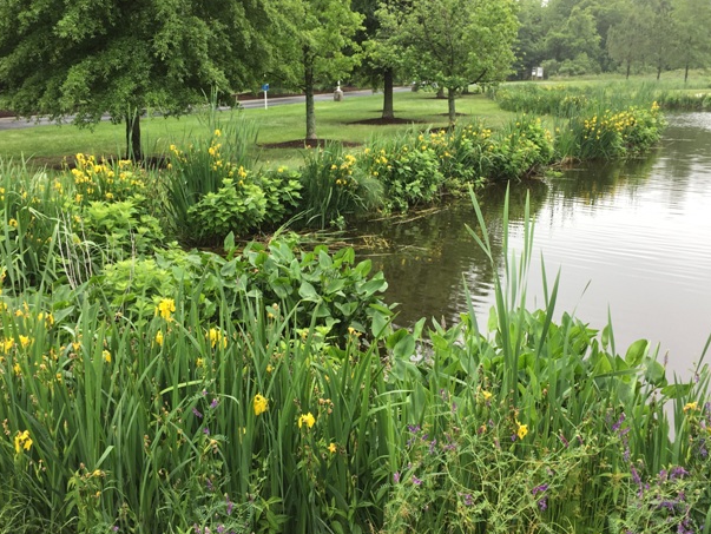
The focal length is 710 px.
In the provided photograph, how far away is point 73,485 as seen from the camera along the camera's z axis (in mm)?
2352

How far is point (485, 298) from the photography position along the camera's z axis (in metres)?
6.48

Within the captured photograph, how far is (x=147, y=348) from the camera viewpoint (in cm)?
273

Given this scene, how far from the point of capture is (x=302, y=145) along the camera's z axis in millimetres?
16222

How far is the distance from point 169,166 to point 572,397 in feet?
20.6

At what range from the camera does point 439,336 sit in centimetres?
346

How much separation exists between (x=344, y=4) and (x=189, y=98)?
7080mm

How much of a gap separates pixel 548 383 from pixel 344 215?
6796 mm

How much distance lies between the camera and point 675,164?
15438 millimetres

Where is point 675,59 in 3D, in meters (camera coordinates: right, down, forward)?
(25.15, -16.33, 55.51)

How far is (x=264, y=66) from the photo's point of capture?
514 inches

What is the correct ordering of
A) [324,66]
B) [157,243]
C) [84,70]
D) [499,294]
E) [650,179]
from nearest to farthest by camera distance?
[499,294], [157,243], [84,70], [650,179], [324,66]

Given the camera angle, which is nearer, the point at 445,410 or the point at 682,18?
the point at 445,410

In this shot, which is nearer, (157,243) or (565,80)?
(157,243)

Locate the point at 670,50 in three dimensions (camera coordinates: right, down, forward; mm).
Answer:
(24862, -17131, 55695)

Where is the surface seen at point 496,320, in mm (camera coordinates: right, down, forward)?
(725, 272, 3620)

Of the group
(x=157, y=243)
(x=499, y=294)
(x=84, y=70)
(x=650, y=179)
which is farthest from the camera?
(x=650, y=179)

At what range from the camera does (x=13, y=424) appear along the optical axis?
2441 millimetres

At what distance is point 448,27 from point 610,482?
18286mm

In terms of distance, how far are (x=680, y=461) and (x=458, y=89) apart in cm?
1941

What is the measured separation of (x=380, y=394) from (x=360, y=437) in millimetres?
195

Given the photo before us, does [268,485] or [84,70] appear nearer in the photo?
[268,485]

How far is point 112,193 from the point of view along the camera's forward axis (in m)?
7.11
